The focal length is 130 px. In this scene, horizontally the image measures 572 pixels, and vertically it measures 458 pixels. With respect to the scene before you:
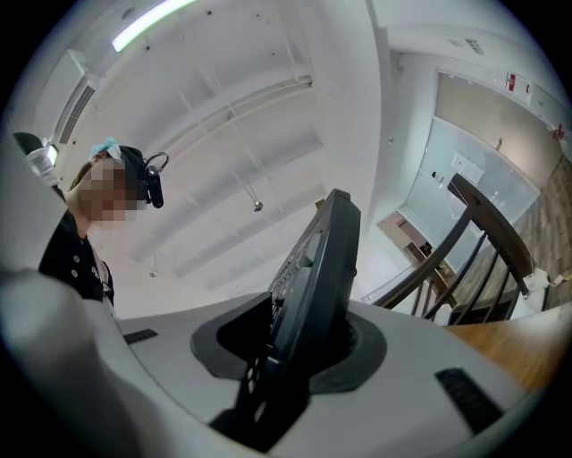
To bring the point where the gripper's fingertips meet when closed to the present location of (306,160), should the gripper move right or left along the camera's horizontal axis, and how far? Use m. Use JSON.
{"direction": "right", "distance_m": 0.369}

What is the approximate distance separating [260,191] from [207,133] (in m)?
1.542

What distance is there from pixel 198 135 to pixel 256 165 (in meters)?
1.137

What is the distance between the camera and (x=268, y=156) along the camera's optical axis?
8.040 ft

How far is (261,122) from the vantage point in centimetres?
191.4

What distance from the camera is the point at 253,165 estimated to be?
245.9 centimetres

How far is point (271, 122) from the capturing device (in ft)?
6.467

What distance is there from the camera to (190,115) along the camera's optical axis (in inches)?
53.03

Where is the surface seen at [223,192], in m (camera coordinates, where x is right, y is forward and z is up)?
(-1.359, 2.630, 0.722)

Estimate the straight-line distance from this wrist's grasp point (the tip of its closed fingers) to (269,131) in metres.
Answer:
2.651

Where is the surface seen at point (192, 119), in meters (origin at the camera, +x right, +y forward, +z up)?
(-1.378, 1.392, 1.541)

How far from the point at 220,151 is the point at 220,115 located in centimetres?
61.2

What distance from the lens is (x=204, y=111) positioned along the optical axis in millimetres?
1392

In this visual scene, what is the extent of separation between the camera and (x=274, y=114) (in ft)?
6.170

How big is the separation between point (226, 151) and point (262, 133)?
69.4 cm

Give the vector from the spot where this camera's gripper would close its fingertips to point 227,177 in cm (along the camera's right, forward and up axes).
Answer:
(-119.7, 232.9, 102.6)

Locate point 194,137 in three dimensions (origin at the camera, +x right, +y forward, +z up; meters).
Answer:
(-1.469, 1.630, 1.397)

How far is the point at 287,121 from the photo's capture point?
204.7 cm

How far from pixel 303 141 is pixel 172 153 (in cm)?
235.2

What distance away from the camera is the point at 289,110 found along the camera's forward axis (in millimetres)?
1909

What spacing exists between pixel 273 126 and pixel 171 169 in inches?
76.53

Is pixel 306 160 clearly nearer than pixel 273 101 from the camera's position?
No
